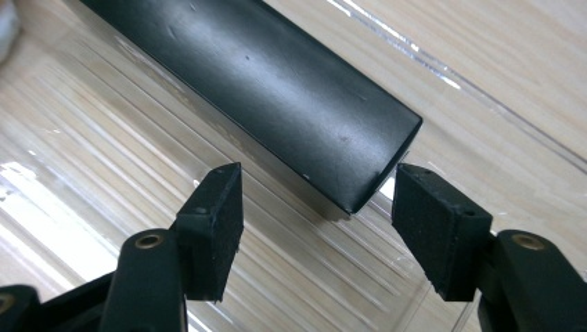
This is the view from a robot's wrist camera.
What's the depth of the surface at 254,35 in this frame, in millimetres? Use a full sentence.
The surface at 254,35 lies at roughly 122 mm from the camera.
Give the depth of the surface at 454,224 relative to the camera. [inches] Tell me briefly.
The surface at 454,224 sits 2.8 in from the camera.
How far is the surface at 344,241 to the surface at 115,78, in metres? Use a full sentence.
The direct distance between the surface at 344,241 and the surface at 115,78 works out to 0.160 m.
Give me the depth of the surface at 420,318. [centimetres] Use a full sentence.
The camera sees the surface at 420,318 at a depth of 15.5 cm.
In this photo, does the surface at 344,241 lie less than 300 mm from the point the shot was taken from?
Yep
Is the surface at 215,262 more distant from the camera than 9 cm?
Nope
